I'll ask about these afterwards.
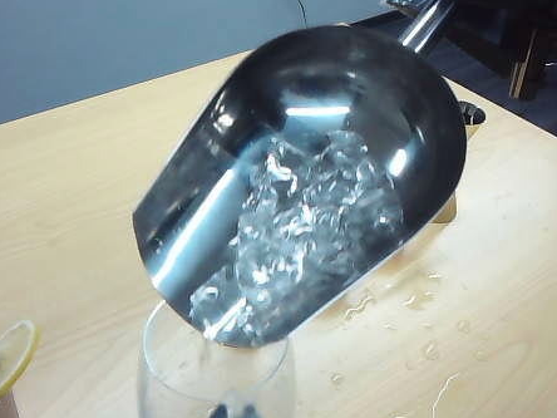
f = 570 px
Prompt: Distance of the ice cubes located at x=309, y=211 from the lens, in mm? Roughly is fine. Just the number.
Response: 258

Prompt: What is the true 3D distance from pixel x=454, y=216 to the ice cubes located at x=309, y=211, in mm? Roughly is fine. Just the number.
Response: 405

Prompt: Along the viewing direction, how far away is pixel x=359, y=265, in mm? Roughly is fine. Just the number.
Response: 247

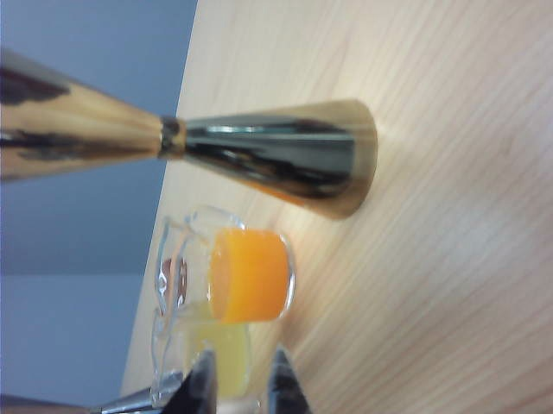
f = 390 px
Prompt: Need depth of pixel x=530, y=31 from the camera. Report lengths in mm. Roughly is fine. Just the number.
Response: 96

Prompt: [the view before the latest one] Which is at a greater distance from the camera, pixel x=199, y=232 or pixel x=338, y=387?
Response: pixel x=338, y=387

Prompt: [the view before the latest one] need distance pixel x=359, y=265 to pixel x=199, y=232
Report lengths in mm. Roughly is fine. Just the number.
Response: 72

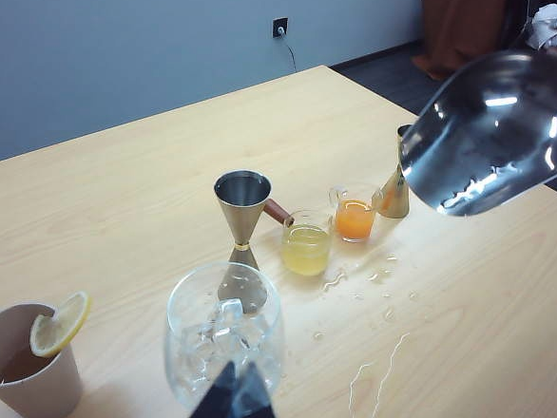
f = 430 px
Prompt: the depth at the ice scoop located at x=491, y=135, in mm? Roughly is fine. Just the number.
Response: 297

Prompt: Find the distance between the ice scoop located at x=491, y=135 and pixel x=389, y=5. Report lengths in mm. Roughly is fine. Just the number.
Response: 2795

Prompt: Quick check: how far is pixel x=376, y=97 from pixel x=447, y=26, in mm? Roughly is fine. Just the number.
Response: 2228

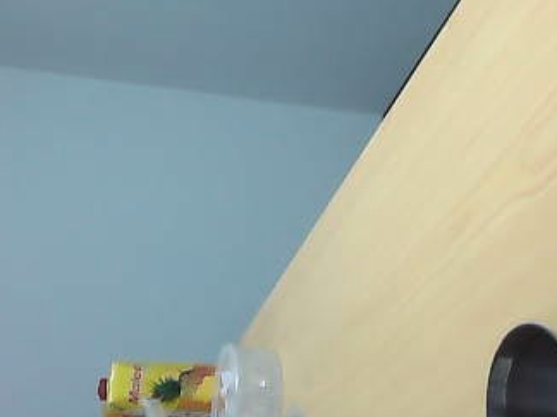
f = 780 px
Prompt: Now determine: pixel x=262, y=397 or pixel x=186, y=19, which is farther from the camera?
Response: pixel x=186, y=19

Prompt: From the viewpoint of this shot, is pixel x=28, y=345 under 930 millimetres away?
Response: Nope

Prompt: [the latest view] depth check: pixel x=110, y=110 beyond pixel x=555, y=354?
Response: Yep

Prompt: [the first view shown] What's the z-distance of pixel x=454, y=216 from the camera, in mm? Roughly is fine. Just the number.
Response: 621

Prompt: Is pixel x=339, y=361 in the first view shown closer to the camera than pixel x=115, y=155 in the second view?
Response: Nope

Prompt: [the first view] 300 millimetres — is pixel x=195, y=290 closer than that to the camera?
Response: Yep

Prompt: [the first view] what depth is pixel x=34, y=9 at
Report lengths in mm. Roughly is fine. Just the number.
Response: 1714

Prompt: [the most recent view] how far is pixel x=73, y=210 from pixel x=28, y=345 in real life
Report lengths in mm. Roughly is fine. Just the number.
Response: 450

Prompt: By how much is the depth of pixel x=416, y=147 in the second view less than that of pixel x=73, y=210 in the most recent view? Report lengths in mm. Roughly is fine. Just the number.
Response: 2397

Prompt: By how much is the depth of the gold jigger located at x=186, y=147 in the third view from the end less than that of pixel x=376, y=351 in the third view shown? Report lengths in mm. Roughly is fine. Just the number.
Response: 317

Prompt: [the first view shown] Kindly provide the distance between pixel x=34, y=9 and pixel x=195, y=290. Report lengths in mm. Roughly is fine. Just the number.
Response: 1746

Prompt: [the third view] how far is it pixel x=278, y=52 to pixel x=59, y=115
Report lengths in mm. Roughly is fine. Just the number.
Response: 1167

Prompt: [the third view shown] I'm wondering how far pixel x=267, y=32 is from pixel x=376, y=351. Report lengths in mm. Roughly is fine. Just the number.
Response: 2071

